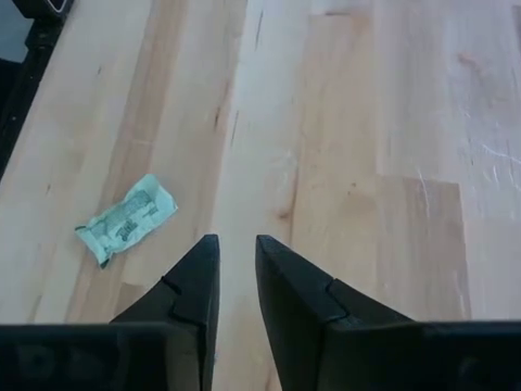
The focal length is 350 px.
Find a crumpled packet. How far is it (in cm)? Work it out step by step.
Pixel: (126, 221)
Opposite edges: (89, 249), (166, 190)
Span in the image = sqrt((166 - 89)^2 + (249 - 190)^2) = 97 px
Physical span: about 5.4 cm
Depth = focal length * physical span / span in the image = 350 * 5.4 / 97 = 19.5 cm
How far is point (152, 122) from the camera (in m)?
0.23
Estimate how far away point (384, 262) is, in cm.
18.2
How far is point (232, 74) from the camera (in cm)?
23.7
